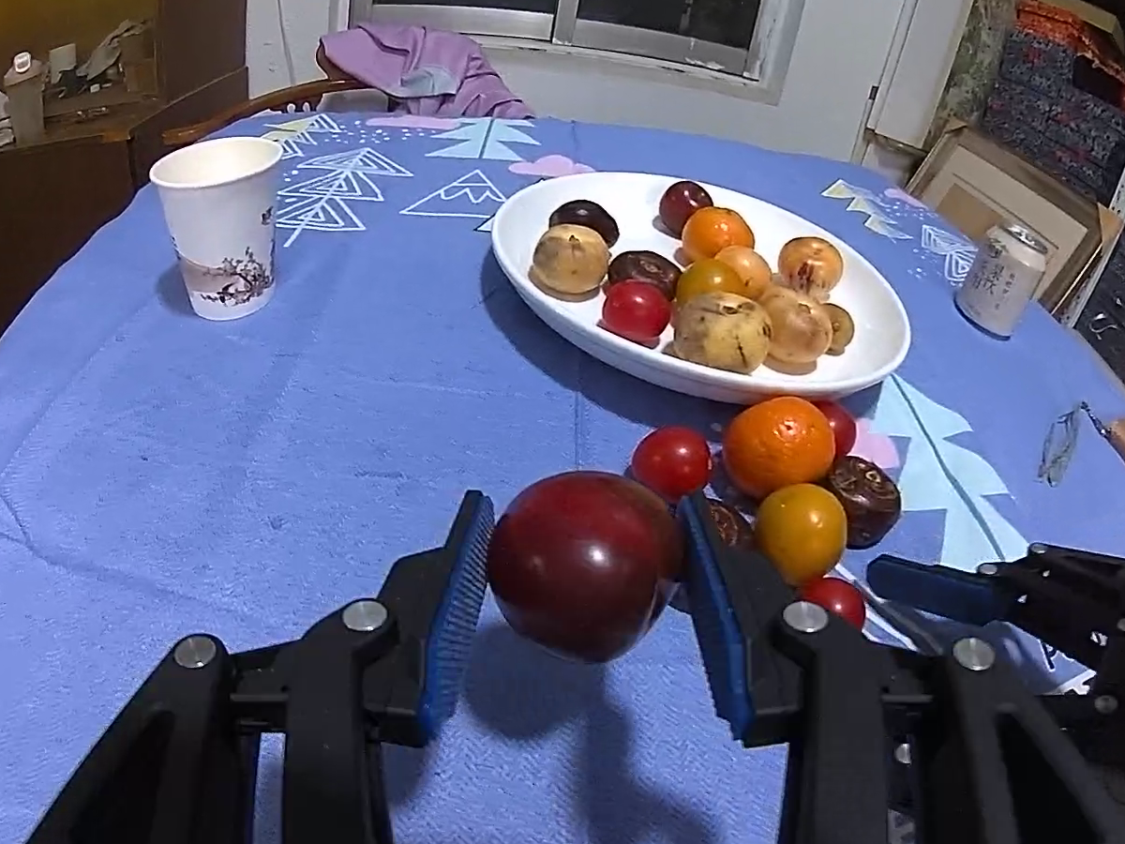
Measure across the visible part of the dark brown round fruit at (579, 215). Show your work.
Physical size ≈ 3.9 cm
Edges: (557, 208), (619, 230)
Size in pixels = √((619 - 557)² + (230 - 208)²) = 66 px
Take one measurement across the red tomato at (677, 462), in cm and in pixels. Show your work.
Physical size ≈ 3.0 cm
Edges: (642, 440), (707, 481)
Size in pixels = √((707 - 642)² + (481 - 440)²) = 77 px
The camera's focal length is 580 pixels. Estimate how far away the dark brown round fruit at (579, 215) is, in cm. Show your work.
Distance from the camera = focal length × physical size / size in pixels = 580 × 3.9 / 66 = 34.3 cm
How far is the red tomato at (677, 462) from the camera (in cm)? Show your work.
Distance from the camera = focal length × physical size / size in pixels = 580 × 3.0 / 77 = 22.6 cm
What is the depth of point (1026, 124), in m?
1.154
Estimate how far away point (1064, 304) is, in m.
0.989
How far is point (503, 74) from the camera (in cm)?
130.2
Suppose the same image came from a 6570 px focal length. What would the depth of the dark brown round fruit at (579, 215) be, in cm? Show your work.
Distance from the camera = focal length × physical size / size in pixels = 6570 × 3.9 / 66 = 388.2 cm
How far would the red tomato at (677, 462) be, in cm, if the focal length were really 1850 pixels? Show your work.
Distance from the camera = focal length × physical size / size in pixels = 1850 × 3.0 / 77 = 72.1 cm
